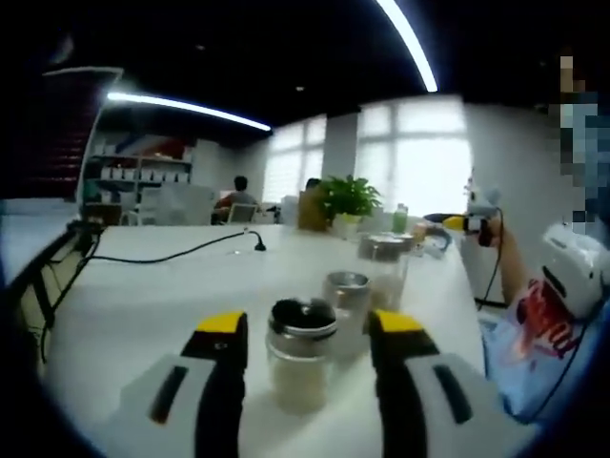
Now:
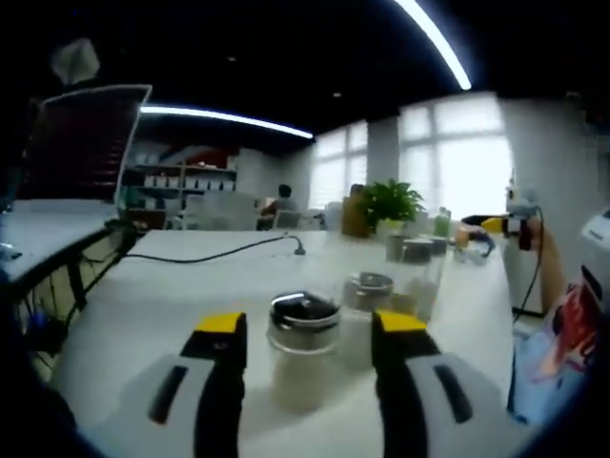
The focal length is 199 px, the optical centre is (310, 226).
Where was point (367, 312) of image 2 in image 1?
[347, 310]
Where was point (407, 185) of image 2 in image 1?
[365, 181]
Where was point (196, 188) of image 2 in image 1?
[152, 180]
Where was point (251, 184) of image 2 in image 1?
[206, 176]
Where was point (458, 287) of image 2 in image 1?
[420, 281]
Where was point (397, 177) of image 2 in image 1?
[353, 172]
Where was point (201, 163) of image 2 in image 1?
[157, 154]
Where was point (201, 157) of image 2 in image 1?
[157, 148]
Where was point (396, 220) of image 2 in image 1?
[353, 215]
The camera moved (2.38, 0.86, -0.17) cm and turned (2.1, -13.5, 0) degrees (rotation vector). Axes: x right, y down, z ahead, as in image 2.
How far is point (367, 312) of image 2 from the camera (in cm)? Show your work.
Same point in image 1: (347, 310)
Lens distortion: too large to triangulate
Depth by eye: about 15.2 cm
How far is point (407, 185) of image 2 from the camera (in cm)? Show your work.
Same point in image 1: (365, 181)
Lens distortion: too large to triangulate
Depth by eye: about 103.1 cm
